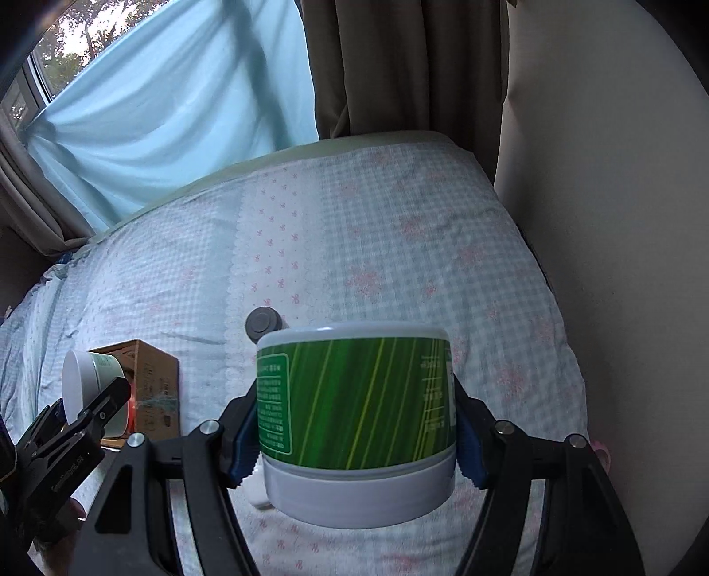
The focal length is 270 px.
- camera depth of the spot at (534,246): 561 millimetres
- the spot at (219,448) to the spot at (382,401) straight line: 53 millimetres
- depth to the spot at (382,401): 61 millimetres
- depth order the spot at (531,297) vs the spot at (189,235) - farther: the spot at (189,235)
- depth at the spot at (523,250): 389 millimetres
